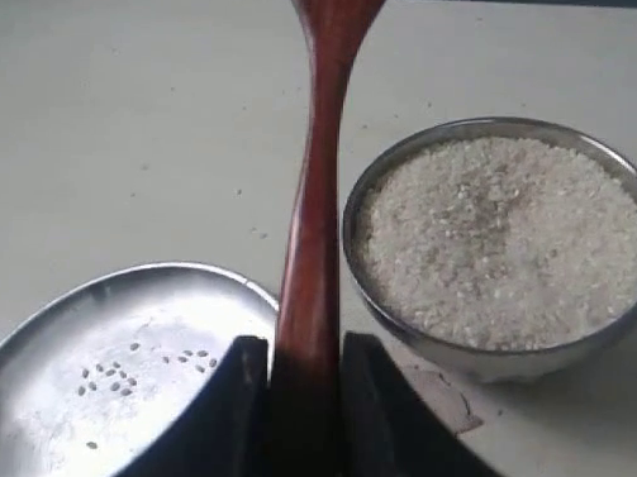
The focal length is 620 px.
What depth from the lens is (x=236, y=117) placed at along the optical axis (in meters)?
0.471

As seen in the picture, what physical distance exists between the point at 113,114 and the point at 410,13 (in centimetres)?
26.0

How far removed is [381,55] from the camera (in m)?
0.487

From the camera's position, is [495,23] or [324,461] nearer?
[324,461]

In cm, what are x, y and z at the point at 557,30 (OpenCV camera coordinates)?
(17.9, -15.6, 46.6)

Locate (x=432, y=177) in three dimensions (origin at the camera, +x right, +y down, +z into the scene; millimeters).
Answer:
(57, -31, 312)

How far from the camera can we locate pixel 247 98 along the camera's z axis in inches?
19.01

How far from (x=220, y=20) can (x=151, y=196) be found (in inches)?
8.70

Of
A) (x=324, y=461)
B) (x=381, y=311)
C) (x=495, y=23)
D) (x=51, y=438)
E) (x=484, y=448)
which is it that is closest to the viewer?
(x=324, y=461)

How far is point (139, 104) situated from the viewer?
1.660ft

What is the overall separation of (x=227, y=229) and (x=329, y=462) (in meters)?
0.305

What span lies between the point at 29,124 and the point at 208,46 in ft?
0.537

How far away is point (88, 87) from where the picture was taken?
537mm

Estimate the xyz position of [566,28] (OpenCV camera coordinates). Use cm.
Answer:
(18.6, -15.8, 46.7)

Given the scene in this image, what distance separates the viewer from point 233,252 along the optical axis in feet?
1.261

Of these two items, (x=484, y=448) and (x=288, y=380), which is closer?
(x=288, y=380)

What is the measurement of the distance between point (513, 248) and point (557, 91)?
0.588ft

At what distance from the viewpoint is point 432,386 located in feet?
1.003

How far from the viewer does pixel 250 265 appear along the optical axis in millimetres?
375

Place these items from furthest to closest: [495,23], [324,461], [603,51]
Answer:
[495,23]
[603,51]
[324,461]

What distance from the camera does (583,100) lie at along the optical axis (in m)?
0.414

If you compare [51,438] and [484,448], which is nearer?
[484,448]

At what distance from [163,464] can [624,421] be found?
261 millimetres
